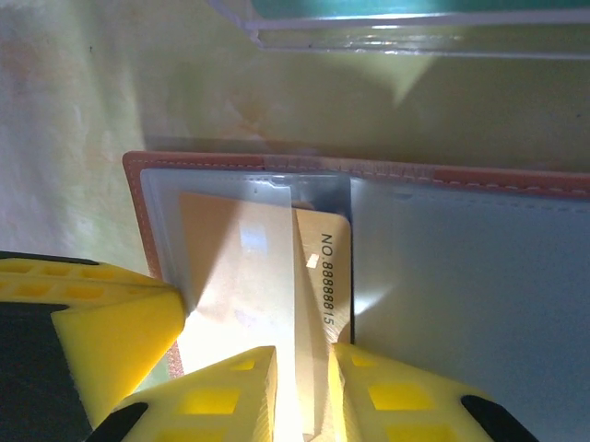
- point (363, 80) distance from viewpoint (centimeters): 7.5
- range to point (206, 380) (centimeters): 7.2
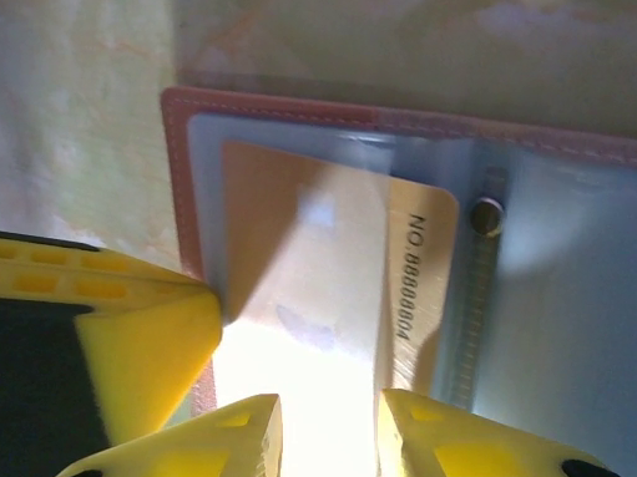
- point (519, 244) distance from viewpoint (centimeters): 8.1
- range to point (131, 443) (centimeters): 7.2
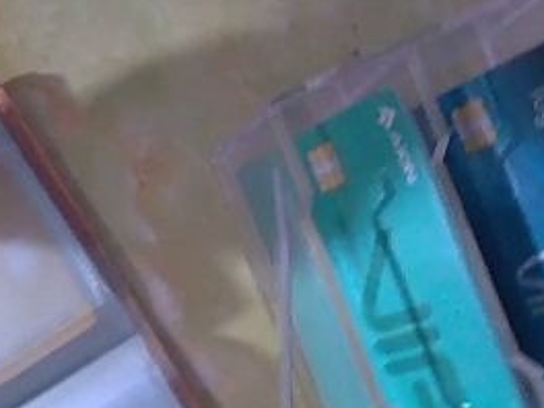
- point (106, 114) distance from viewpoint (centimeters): 23.2
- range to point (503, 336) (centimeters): 18.0
